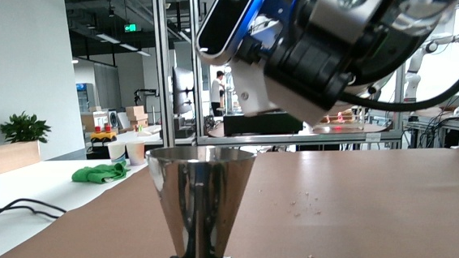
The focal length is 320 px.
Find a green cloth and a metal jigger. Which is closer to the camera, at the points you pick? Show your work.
Green cloth: at (101, 174), depth ≈ 98.4 cm
Metal jigger: at (200, 180), depth ≈ 11.6 cm
Comparison: 11.6 < 98.4
Answer: metal jigger
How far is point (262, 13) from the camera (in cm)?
20.4
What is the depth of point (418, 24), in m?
0.180
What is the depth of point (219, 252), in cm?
13.4
